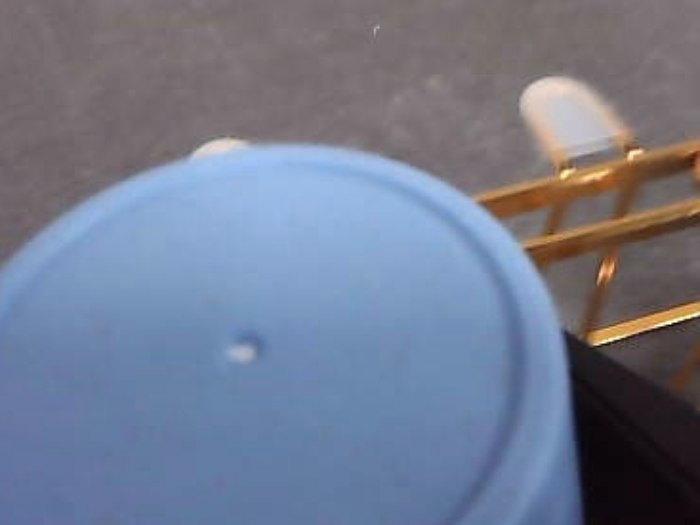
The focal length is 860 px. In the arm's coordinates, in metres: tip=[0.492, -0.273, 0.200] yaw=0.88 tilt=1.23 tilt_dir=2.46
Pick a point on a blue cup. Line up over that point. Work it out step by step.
Blue cup: at (260, 390)
Spot straight below the gripper: (301, 342)
Offset right in the image ≈ -0.002 m
Offset up in the image ≈ -0.035 m
Image right, in the arm's axes = (cos(yaw), sin(yaw)) = (cos(0.88), sin(0.88)) = (0.637, 0.771)
Image up, in the arm's axes = (-sin(yaw), cos(yaw)) = (-0.771, 0.637)
Move = offset right × image right + offset up × image up = -0.002 × (0.637, 0.771) + (-0.035) × (-0.771, 0.637) = (0.026, -0.024) m
New position = tip + move = (0.492, -0.273) + (0.026, -0.024) = (0.518, -0.297) m
Length of the move = √(0.026² + (-0.024)²) = 0.035 m
Lined up before moving (within 0.02 m)? 0.035 ≥ 0.02, so no
